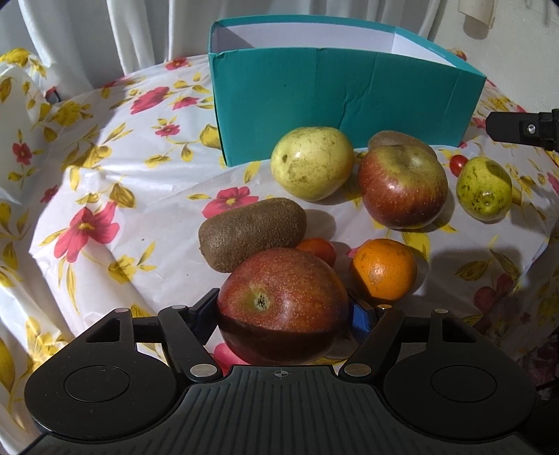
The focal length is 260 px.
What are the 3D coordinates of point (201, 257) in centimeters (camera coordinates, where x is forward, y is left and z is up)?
(18.3, 5.7, -1.9)

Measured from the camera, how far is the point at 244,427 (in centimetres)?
4.2

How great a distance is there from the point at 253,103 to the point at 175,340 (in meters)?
0.177

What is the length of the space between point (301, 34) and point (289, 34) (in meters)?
0.018

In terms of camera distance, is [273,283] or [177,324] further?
[273,283]

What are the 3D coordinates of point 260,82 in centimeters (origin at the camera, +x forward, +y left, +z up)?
(17.2, 1.4, 11.1)

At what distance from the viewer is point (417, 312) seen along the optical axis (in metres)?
0.157

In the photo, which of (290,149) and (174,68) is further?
(174,68)

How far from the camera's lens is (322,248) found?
163mm

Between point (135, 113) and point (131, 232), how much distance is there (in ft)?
0.767

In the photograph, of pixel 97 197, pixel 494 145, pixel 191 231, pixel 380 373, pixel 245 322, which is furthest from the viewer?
pixel 494 145

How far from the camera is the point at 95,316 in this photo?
0.473ft

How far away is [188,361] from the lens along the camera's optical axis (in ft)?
0.208

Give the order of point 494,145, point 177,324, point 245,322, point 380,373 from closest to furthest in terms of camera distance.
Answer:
1. point 380,373
2. point 177,324
3. point 245,322
4. point 494,145

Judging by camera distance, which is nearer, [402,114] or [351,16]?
[402,114]

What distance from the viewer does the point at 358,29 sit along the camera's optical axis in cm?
30.0

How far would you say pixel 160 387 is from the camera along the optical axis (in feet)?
0.168

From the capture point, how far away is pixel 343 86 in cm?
18.3

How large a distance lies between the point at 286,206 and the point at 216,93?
104mm

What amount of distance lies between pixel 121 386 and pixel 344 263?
155 mm

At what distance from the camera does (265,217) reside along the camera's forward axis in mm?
152

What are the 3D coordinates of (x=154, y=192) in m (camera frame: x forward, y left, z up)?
(0.219, 0.115, 0.036)

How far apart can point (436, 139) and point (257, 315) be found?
27.2 centimetres
